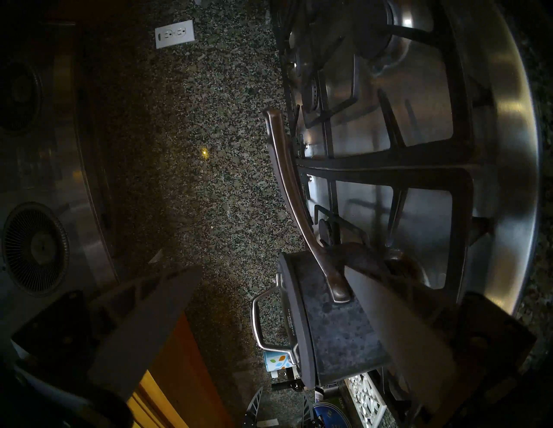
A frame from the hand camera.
Prompt: How far into the scene is the handle @ [287, 178], counting from the camera? Use a full sentence.
Response: In this image, the depth of the handle @ [287, 178] is roughly 159mm.

Prompt: How far into the scene is the pot @ [339, 335], counting from the camera? Use a full sentence.
Response: In this image, the depth of the pot @ [339, 335] is roughly 167mm.

Prompt: How far into the scene is the surface at [213, 171], counting from the camera? Use a full sentence.
Response: In this image, the depth of the surface at [213, 171] is roughly 596mm.

Prompt: How far into the scene is the surface at [249, 385], counting from the camera? Use a full sentence.
Response: In this image, the depth of the surface at [249, 385] is roughly 790mm.

